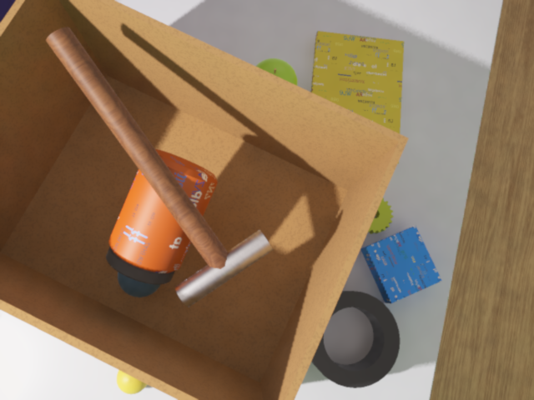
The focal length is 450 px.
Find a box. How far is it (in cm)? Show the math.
Pixel: (400, 265)
Edge pixels: (388, 237), (413, 293)
Size in the image = sqrt((413 - 388)**2 + (293 - 237)**2) = 61 px
Actual size ~ 8.0 cm
Distance = focal length * actual size / size in the image = 450 * 8.0 / 61 = 59.0 cm
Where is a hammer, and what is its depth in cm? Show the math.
Pixel: (158, 176)
Edge pixels: (62, 27), (229, 278)
Size in the image = sqrt((229 - 62)**2 + (278 - 27)**2) = 301 px
Actual size ~ 29.3 cm
Distance = focal length * actual size / size in the image = 450 * 29.3 / 301 = 43.8 cm
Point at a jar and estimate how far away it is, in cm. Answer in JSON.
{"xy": [153, 227], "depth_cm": 47.7}
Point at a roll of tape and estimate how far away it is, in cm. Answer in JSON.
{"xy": [378, 351], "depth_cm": 57.2}
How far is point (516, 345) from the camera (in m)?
1.262
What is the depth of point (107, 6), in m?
0.447
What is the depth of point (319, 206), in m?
0.637
